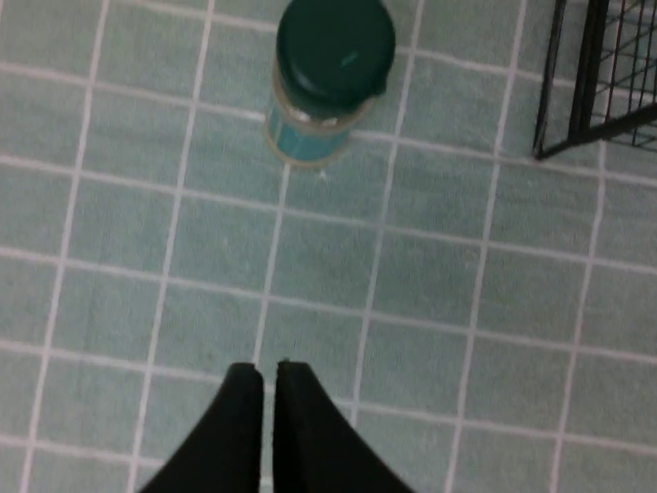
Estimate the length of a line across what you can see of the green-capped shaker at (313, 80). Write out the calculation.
Actual span ≈ 3.5 cm
Endpoints: (273, 75), (385, 89)
Span in the image = sqrt((385 - 273)^2 + (89 - 75)^2) = 113 px
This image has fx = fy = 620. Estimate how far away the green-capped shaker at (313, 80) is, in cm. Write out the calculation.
Distance from the camera = focal length * actual span / span in the image = 620 * 3.5 / 113 = 19.2 cm
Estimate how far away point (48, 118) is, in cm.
29.0
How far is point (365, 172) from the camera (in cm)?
29.0
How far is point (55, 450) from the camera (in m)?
0.282
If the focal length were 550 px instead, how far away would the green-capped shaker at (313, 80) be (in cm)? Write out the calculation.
Distance from the camera = focal length * actual span / span in the image = 550 * 3.5 / 113 = 17.0 cm
